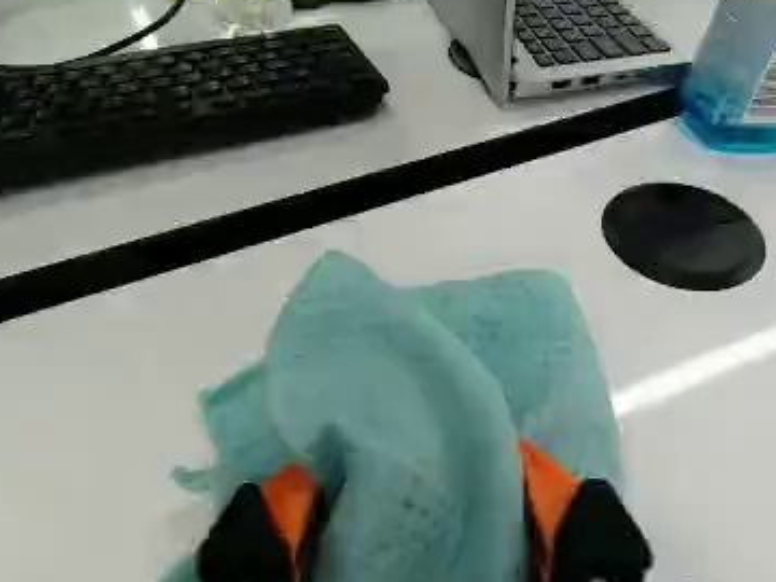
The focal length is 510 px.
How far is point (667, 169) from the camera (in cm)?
32.9
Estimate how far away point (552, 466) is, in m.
0.17
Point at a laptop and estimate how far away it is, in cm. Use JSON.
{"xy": [544, 52], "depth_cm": 36.3}
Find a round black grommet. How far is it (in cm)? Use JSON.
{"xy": [684, 236], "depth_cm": 29.1}
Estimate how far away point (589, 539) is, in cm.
13.1
